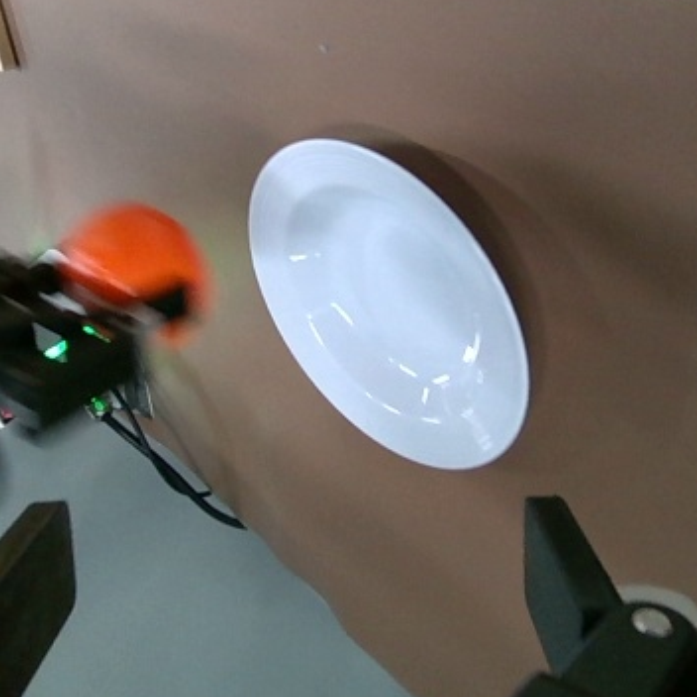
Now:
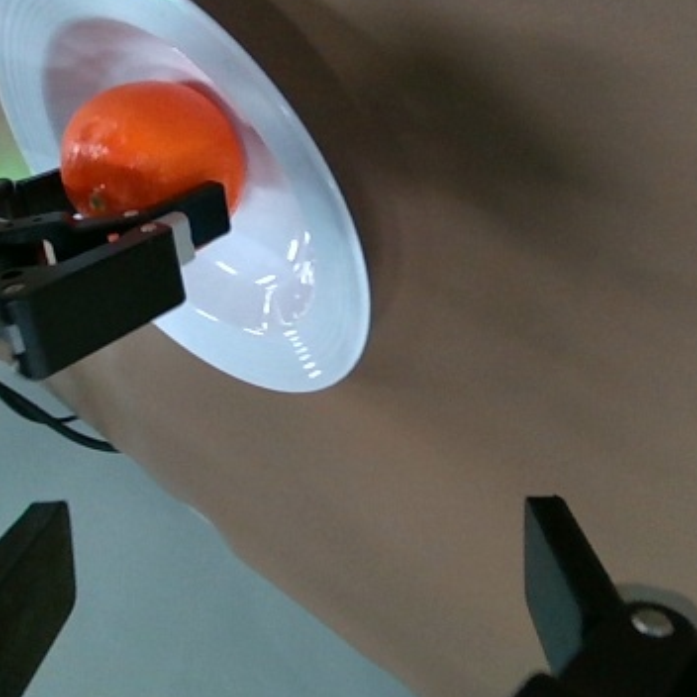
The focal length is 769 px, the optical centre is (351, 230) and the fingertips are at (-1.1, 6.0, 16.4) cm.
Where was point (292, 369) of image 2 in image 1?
[454, 450]
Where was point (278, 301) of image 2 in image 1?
[449, 397]
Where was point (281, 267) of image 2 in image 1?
[456, 371]
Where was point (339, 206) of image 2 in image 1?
[514, 328]
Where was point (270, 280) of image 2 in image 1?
[444, 380]
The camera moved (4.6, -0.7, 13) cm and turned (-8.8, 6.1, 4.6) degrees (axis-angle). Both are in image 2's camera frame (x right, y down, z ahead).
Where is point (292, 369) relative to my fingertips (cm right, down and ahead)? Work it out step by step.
Match in image 1: (454, 450)
Lens distortion: small
With the camera's turn undone = (454, 450) rotated by (8.8, -6.1, -4.6) degrees = (382, 320)
Disparity in x = 382 − 292 = 90 px
Pixels from centre = 382 − 351 = 31 px
Depth = (focal length × move right − pixels from centre × move ahead) / disparity = (769 × 4.6 − 31 × 13) / 90 = (3537.4 − 403) / 90 = 3134.4 / 90 = 34.8 cm
Right of the camera = (x − centre x) × depth / focal length = (292 − 351) × 34.8 / 769 = -2.7 cm
Down from the camera = (y − centre y) × depth / focal length = (369 − 230) × 34.8 / 769 = 6.3 cm
From the fingertips = (right, down, depth) − fingertips = (-2.7, 6.3, 34.8) − (-1.1, 6.0, 16.4) = (-1.6, 0.3, 18.4) cm
Between the fingers? no
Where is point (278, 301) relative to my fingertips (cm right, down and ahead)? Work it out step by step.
Match in image 1: (449, 397)
Lens distortion: small
With the camera's turn undone = (449, 397) rotated by (8.8, -6.1, -4.6) degrees = (373, 271)
Disparity in x = 373 − 278 = 95 px
Pixels from centre = 373 − 351 = 22 px
Depth = (focal length × move right − pixels from centre × move ahead) / disparity = (769 × 4.6 − 22 × 13) / 95 = (3537.4 − 286) / 95 = 3251.4 / 95 = 34.2 cm
Right of the camera = (x − centre x) × depth / focal length = (278 − 351) × 34.2 / 769 = -3.2 cm
Down from the camera = (y − centre y) × depth / focal length = (301 − 230) × 34.2 / 769 = 3.2 cm
From the fingertips = (right, down, depth) − fingertips = (-3.2, 3.2, 34.2) − (-1.1, 6.0, 16.4) = (-2.1, -2.8, 17.8) cm
Between the fingers? no
